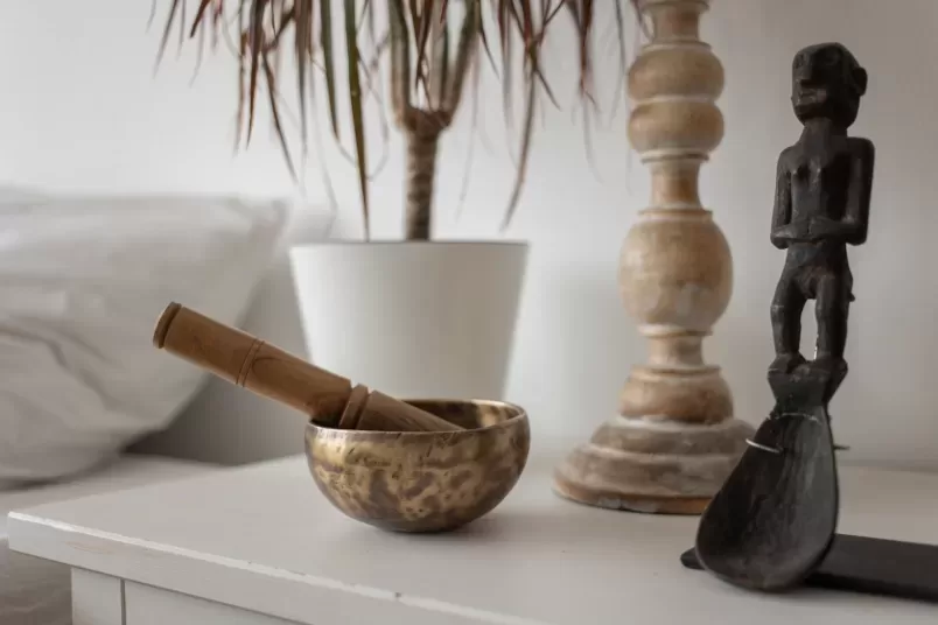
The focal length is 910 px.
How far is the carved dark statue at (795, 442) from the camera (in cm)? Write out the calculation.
Edges: (860, 64), (740, 587)
Actual span across the line of sight ≈ 26.6 cm
Apparent span = √((860 − 740)² + (587 − 64)²) = 537 px
Depth = focal length × actual span ÷ apparent span = 910 × 26.6 ÷ 537 = 45.1 cm
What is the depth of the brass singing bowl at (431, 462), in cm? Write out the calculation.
Edges: (305, 453), (529, 453)
Actual span across the line of sight ≈ 12.8 cm
Apparent span = 529 − 305 = 224 px
Depth = focal length × actual span ÷ apparent span = 910 × 12.8 ÷ 224 = 52.0 cm
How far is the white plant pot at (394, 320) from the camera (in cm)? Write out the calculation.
Edges: (299, 314), (518, 314)
Actual span across the line of sight ≈ 19.1 cm
Apparent span = 518 − 299 = 219 px
Depth = focal length × actual span ÷ apparent span = 910 × 19.1 ÷ 219 = 79.4 cm
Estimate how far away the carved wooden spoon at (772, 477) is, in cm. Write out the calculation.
Edges: (845, 364), (738, 586)
Actual span across the line of sight ≈ 11.8 cm
Apparent span = √((845 − 738)² + (586 − 364)²) = 246 px
Depth = focal length × actual span ÷ apparent span = 910 × 11.8 ÷ 246 = 43.7 cm
